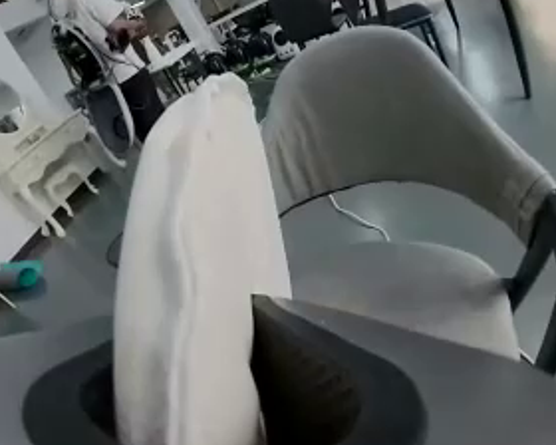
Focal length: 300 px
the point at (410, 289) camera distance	0.47 m
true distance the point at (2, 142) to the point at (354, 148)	3.01 m
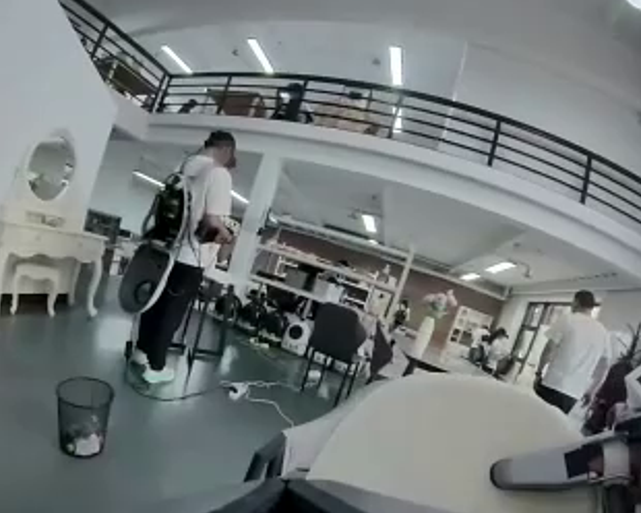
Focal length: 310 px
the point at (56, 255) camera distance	2.02 m
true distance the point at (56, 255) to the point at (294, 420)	2.27 m
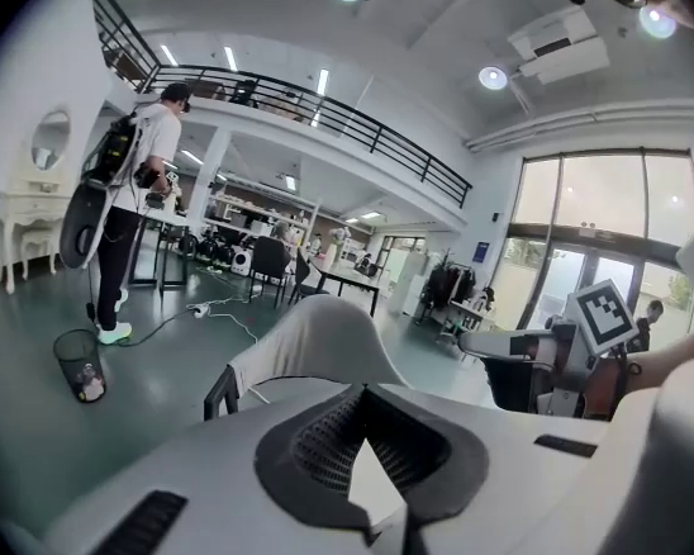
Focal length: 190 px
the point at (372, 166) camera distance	3.36 m
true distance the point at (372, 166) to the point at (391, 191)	0.62 m
